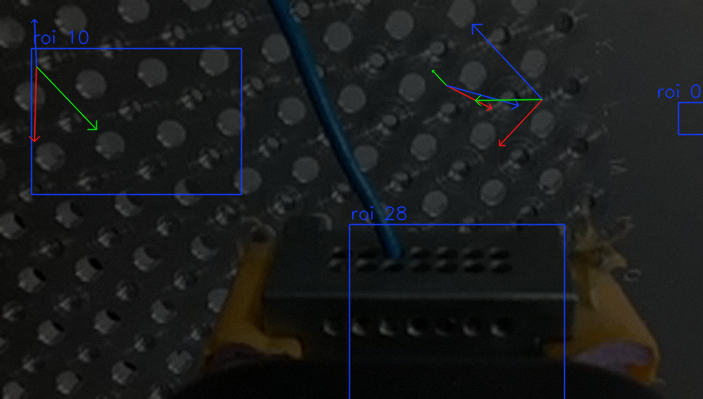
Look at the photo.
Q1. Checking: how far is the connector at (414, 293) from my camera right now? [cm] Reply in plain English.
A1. The connector at (414, 293) sits about 11.8 centimetres away.

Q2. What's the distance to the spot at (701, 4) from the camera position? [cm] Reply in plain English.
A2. That's 29.0 centimetres.

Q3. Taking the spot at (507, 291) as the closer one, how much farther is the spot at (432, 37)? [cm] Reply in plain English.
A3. Depth difference is 18.1 centimetres.

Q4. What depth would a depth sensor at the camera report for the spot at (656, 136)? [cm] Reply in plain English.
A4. About 30.2 centimetres.

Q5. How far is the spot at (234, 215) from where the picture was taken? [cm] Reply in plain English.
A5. Maybe 32.2 centimetres.

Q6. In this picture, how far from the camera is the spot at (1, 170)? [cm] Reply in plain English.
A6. Close to 32.2 centimetres.

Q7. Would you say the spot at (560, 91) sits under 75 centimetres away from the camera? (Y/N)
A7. Y

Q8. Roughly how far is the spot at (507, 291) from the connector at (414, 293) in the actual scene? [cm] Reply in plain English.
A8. 1.3 centimetres or so.

